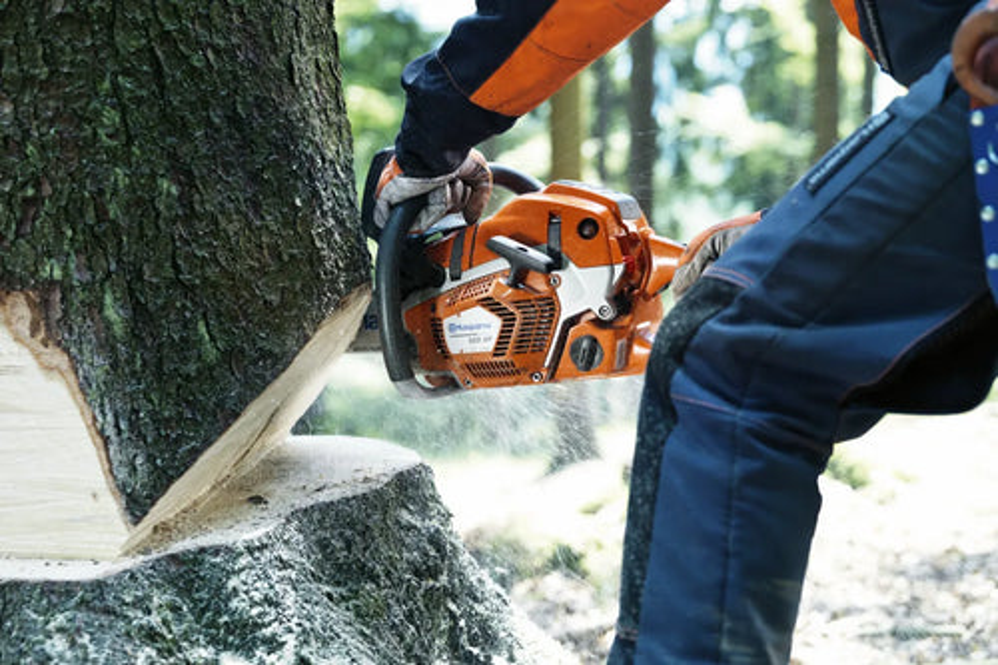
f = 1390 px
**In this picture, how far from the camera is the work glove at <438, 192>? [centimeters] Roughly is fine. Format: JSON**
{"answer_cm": 153}

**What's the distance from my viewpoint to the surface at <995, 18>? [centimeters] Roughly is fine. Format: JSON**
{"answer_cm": 97}

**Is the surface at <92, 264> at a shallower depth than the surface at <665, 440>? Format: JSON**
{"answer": false}

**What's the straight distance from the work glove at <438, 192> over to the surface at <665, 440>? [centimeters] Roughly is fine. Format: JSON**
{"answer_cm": 58}

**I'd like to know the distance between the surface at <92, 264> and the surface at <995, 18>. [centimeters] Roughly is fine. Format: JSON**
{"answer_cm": 82}

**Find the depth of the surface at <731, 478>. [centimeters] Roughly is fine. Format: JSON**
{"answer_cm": 101}

